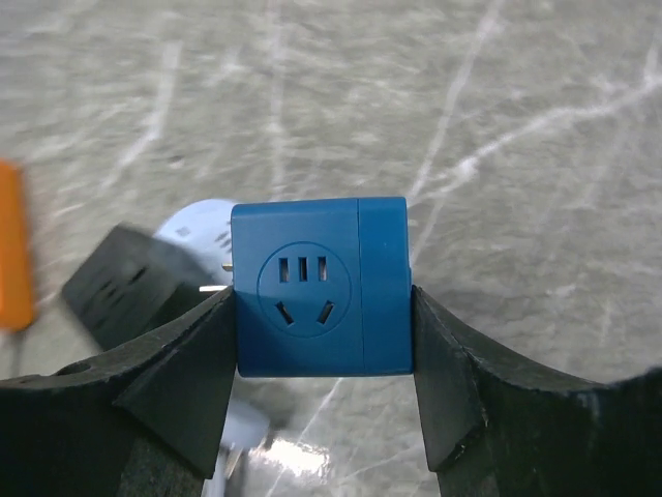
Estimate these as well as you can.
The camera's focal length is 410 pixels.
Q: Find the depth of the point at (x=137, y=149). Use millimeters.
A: 354 mm.
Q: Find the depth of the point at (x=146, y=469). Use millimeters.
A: 79 mm.
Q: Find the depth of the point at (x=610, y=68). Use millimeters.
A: 284 mm.
